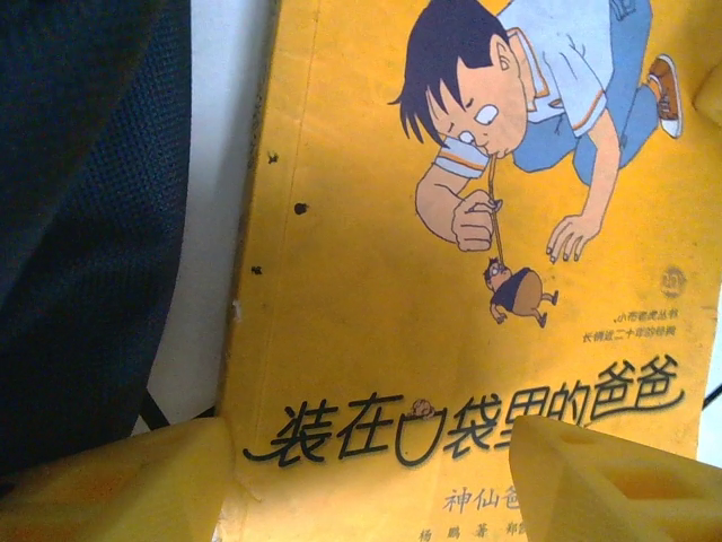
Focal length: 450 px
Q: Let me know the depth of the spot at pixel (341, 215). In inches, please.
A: I'd estimate 3.7 inches.
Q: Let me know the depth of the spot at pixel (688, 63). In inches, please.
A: I'd estimate 4.9 inches.
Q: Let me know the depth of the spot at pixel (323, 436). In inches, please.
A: I'd estimate 4.0 inches.
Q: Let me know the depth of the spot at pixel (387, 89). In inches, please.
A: I'd estimate 3.7 inches.
